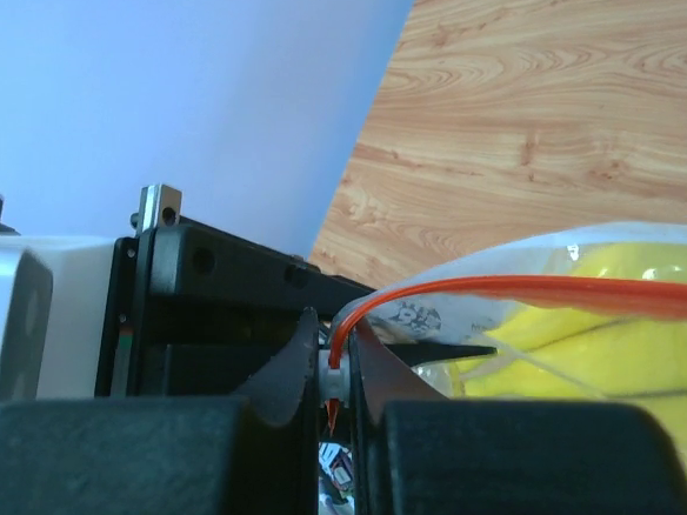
Point (15, 129) from point (244, 206), distance? (in centimeters) Format: JSON Answer: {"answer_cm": 30.5}
Does the camera see point (472, 89) from a shorter distance than point (644, 85)? Format: JSON Answer: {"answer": false}
Could you check if point (249, 365) is closer to the camera than 30 centimeters? Format: JSON Answer: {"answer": true}
Let me know the depth of point (15, 129). (in centimeters) Format: JSON Answer: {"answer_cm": 54.4}
point (118, 125) vs point (244, 206), which is further away
Format: JSON Answer: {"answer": "point (244, 206)"}
Please report the distance between the lens and point (344, 273). (in centimeters) Format: JSON Answer: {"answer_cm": 65.1}
Any idea how far point (249, 365) is from point (644, 85)? (in centimeters) Format: JSON Answer: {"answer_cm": 41.8}
